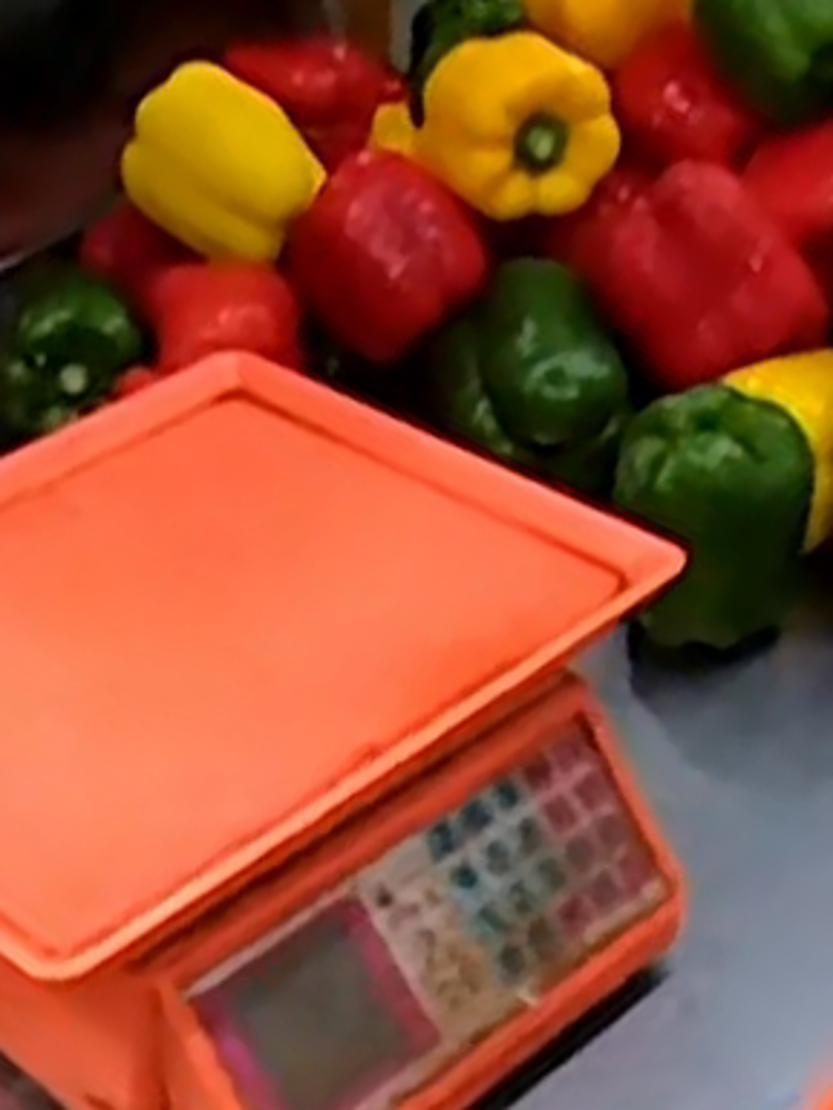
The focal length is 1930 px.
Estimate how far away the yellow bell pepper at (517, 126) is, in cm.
94.8
